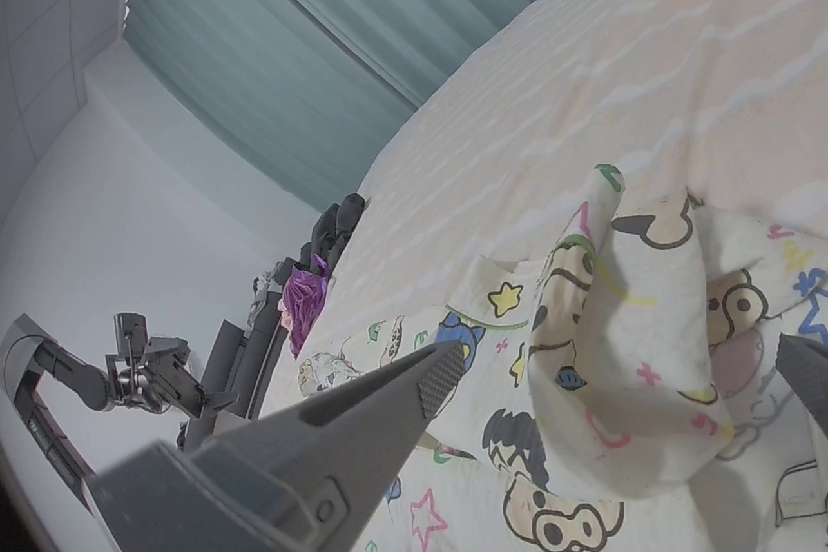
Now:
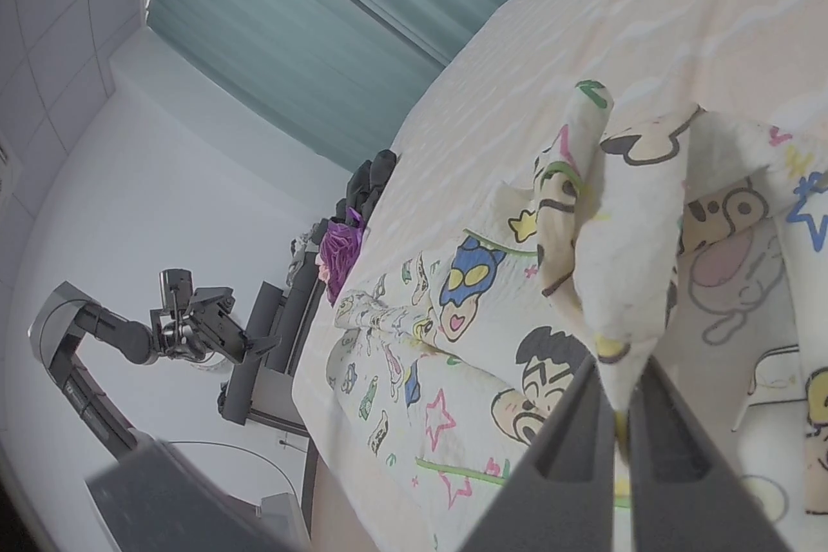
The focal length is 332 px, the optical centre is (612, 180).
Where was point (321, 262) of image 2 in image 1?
[284, 309]
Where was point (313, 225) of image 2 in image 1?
[276, 263]
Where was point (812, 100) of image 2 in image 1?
[819, 192]
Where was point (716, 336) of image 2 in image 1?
[728, 452]
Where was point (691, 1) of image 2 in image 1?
[679, 67]
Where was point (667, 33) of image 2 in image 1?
[657, 102]
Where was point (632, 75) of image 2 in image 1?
[620, 147]
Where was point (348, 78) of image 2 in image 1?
[319, 113]
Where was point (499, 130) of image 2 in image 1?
[474, 191]
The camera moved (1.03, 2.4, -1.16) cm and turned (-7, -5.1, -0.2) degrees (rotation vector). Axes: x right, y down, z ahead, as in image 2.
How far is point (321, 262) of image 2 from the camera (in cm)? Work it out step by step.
Same point in image 1: (284, 309)
Lens distortion: too large to triangulate
Depth by eye ≈ 84.1 cm
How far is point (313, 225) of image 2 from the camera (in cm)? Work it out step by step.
Same point in image 1: (276, 263)
Lens distortion: too large to triangulate
Depth by eye ≈ 205.8 cm
